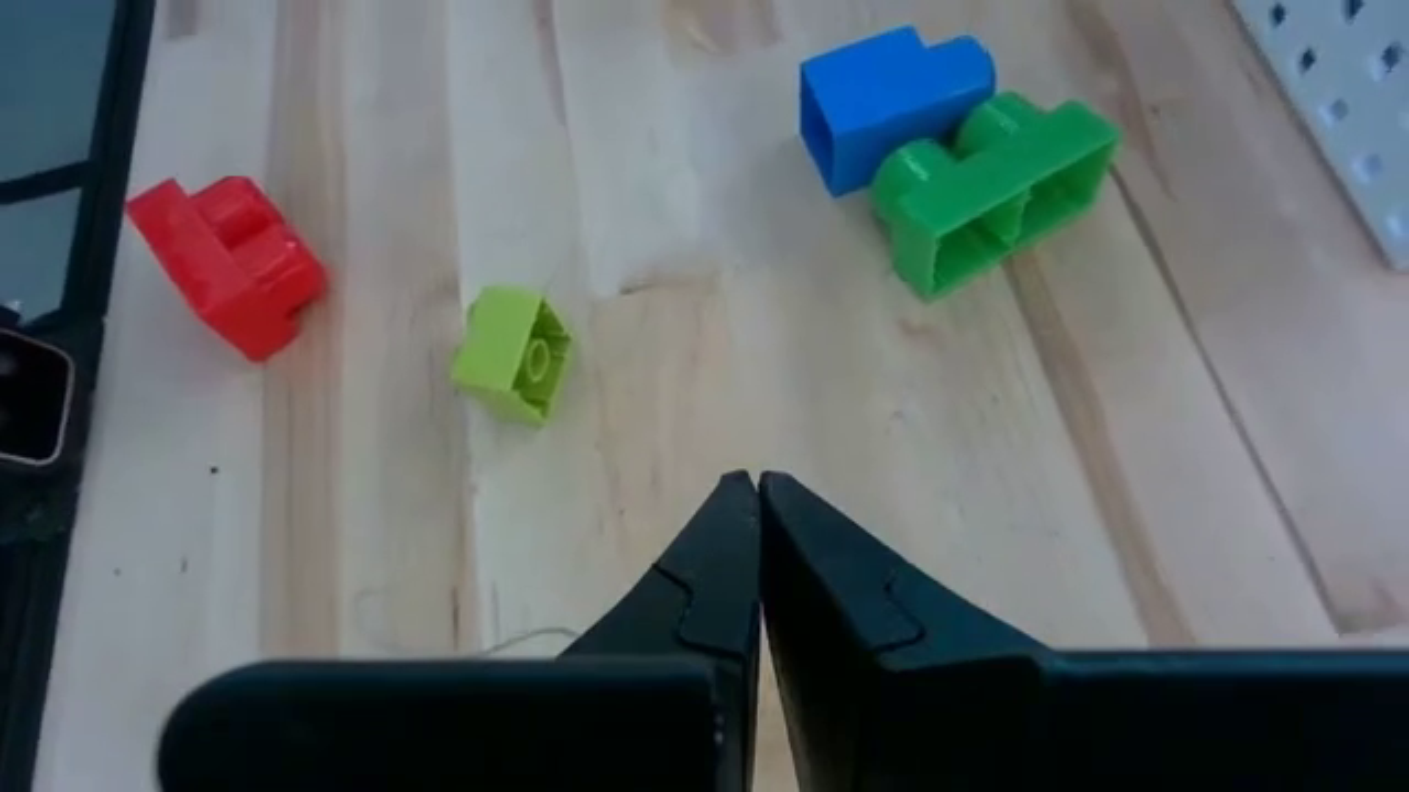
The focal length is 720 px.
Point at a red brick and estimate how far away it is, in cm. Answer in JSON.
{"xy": [223, 260], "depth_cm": 23.1}
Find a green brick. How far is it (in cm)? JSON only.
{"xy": [996, 188], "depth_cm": 20.0}
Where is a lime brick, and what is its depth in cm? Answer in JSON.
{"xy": [514, 350], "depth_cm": 20.4}
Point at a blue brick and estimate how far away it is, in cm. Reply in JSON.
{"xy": [879, 100], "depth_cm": 21.8}
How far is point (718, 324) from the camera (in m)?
0.23
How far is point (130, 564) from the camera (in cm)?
23.1
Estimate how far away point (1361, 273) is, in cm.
20.8
